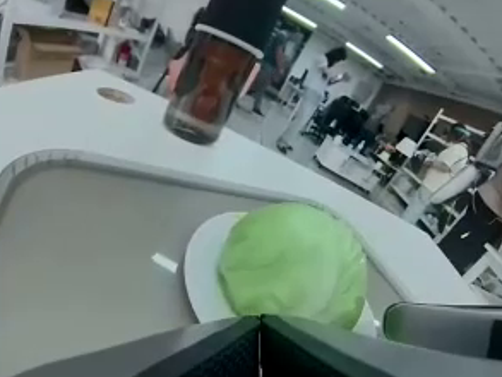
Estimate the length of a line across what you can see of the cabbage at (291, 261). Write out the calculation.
True span ≈ 8.8 cm
Endpoints: (218, 253), (367, 271)
Apparent span = √((367 − 218)² + (271 − 253)²) = 150 px
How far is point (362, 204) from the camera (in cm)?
49.7
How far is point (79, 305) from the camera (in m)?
0.106
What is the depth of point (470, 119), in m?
3.927
